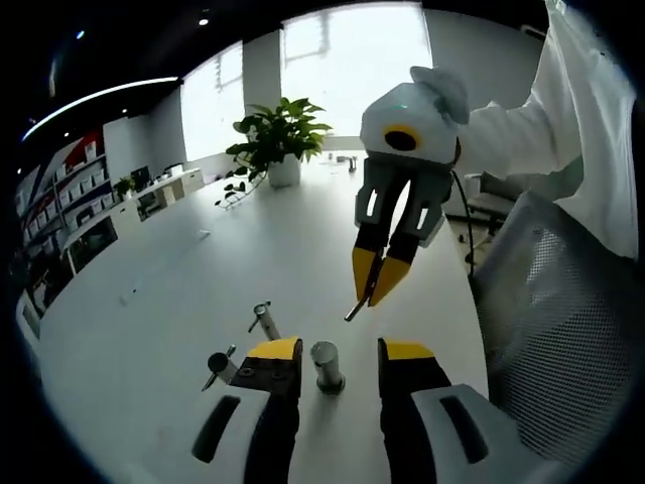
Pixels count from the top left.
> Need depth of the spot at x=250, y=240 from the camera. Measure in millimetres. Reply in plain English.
The depth of the spot at x=250, y=240 is 431 millimetres.
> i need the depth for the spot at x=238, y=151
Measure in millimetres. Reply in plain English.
The spot at x=238, y=151 is at a depth of 655 millimetres.
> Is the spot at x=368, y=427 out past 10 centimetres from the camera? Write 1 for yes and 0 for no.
1
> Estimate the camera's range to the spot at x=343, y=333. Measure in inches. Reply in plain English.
The spot at x=343, y=333 is at a depth of 8.9 inches.
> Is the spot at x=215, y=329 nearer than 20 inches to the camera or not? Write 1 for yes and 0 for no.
1
